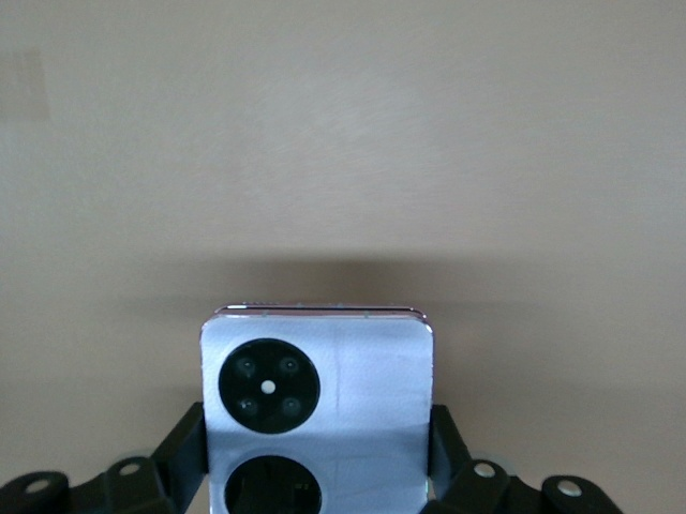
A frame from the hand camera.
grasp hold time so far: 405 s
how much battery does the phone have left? can't tell from the photo
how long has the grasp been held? 405 s
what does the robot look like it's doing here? gripping or holding a phone
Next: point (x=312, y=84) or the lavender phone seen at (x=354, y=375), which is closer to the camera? lavender phone seen at (x=354, y=375)
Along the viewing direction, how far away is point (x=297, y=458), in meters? 0.135
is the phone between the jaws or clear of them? It's between the two black jaws.
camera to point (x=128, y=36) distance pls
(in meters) 0.177
